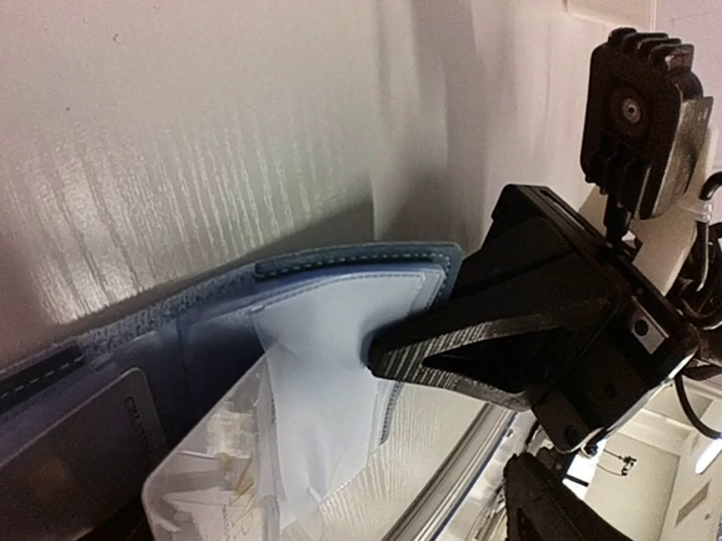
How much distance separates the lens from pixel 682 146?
93mm

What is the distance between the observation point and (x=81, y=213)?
6.0 centimetres

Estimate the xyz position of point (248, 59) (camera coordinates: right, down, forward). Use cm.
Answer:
(-2.3, -4.2, 7.7)

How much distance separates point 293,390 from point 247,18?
8.8cm

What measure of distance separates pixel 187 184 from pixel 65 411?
0.166 ft

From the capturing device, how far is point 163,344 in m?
0.08

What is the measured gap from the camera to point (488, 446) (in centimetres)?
38.0

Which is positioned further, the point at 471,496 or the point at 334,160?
the point at 471,496

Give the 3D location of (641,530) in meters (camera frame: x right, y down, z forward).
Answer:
(3.532, 3.286, 3.871)

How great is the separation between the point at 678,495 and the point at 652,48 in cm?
630.6

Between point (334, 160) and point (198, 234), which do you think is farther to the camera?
point (334, 160)

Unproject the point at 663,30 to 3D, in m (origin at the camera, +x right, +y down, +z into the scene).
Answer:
(0.463, -0.362, 0.463)

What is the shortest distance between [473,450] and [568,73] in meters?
0.32

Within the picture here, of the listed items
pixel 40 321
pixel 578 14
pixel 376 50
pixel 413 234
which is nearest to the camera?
pixel 40 321

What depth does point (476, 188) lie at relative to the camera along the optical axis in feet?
0.61

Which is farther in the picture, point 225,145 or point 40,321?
point 225,145

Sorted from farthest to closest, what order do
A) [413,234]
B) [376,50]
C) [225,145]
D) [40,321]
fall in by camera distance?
[413,234] → [376,50] → [225,145] → [40,321]

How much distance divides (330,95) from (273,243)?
0.04 meters

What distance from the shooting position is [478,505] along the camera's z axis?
53.3 centimetres

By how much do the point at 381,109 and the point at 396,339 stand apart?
66 mm

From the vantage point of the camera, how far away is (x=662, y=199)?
104mm

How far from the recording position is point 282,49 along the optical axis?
0.270 ft

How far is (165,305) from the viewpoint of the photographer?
0.259 feet
